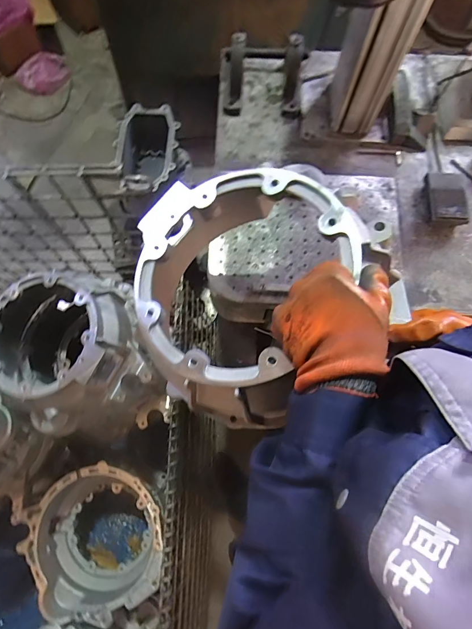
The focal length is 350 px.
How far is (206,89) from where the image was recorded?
1628 millimetres

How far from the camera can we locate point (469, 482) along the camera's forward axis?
0.512 ft

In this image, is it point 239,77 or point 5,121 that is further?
point 5,121

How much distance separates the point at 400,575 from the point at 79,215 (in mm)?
636

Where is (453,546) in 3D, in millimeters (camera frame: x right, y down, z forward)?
(90, 98, 139)

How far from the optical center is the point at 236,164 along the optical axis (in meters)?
0.72

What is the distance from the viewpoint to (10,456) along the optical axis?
732mm

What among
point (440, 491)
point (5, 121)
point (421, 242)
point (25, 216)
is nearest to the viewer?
point (440, 491)

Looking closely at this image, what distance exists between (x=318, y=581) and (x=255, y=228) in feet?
1.89

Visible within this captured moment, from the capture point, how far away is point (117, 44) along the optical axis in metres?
1.43

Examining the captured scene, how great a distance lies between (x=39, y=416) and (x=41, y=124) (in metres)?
1.87

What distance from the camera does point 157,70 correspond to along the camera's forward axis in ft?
5.06

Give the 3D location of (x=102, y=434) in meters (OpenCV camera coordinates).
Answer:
(-0.382, 0.350, 0.936)

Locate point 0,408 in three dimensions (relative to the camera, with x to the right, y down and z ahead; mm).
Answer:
(-498, 204, 688)

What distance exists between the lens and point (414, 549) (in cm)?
14.7

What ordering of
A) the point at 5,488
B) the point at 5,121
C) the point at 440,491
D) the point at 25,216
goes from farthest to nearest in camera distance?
the point at 5,121 > the point at 5,488 > the point at 25,216 > the point at 440,491

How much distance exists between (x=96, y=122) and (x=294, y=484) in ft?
7.10

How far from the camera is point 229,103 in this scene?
770 millimetres

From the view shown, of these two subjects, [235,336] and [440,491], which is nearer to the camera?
[440,491]

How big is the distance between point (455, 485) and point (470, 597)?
45 mm

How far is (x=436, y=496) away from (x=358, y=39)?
0.74 metres

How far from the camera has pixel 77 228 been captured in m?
0.65
